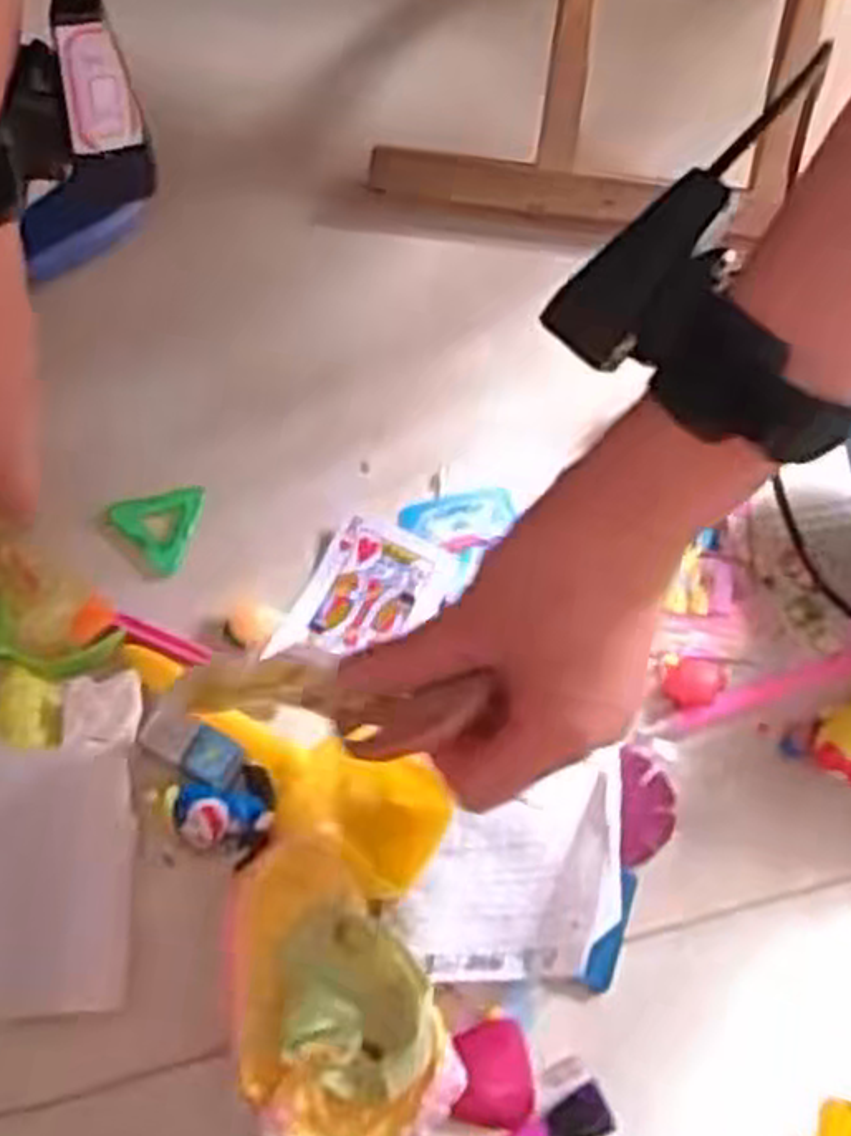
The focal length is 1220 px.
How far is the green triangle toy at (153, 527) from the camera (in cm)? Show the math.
Edge pixels: (101, 519), (200, 519)
Physical span: about 4.6 cm
Span in pixels = 200 - 101 = 99 px
Distance = focal length * physical span / span in pixels = 1220 * 4.6 / 99 = 56.7 cm
